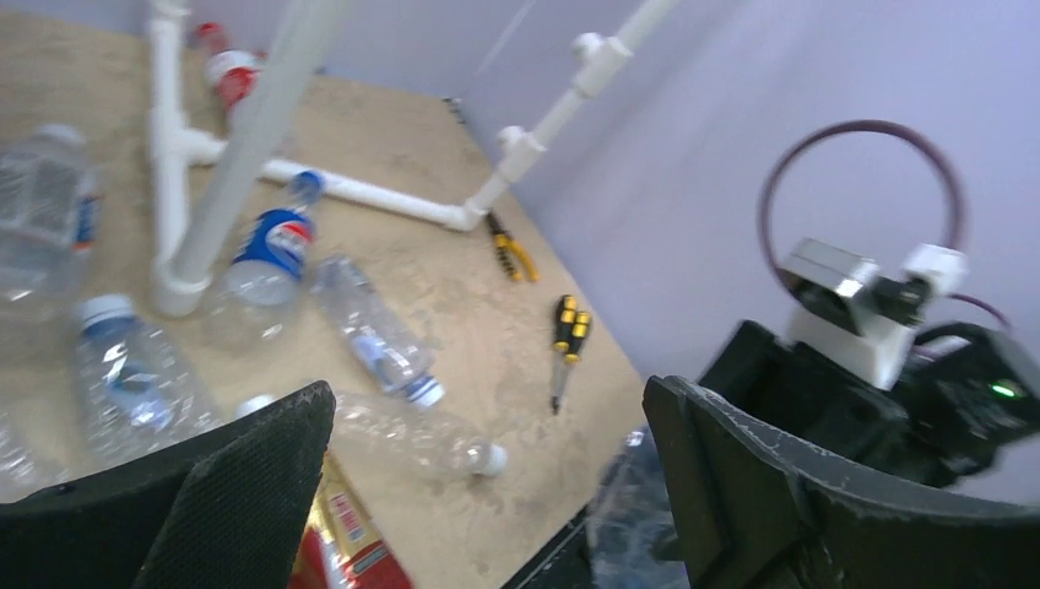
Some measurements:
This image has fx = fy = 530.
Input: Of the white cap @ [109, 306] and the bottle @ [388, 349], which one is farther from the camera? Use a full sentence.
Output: When the bottle @ [388, 349] and the white cap @ [109, 306] are compared by camera distance, the farther is the bottle.
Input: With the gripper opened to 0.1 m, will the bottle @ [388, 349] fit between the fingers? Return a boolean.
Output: True
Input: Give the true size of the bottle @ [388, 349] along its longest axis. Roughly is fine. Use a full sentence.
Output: End to end, the bottle @ [388, 349] spans about 0.18 m.
